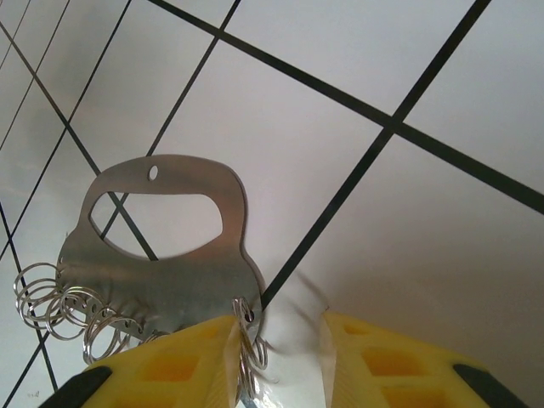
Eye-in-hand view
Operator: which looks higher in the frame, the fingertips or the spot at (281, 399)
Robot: The fingertips.
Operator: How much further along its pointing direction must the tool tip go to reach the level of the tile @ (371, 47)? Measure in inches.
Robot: 2.1 inches.
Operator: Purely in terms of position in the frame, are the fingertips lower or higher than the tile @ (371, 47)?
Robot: Lower.
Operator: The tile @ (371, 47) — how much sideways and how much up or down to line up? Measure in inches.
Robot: Right 1.2 inches / up 2.8 inches.
